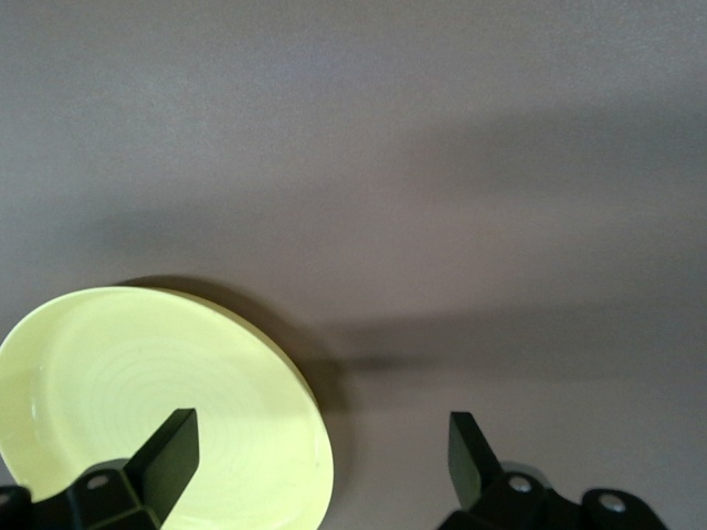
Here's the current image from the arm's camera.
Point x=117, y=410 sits 9.1 in from the camera.
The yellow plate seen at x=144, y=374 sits 8.7 in from the camera.
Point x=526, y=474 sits 4.2 in from the camera.
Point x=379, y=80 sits 6.6 in from the camera.
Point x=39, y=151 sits 7.6 in from the camera.
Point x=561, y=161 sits 6.6 in from the camera.
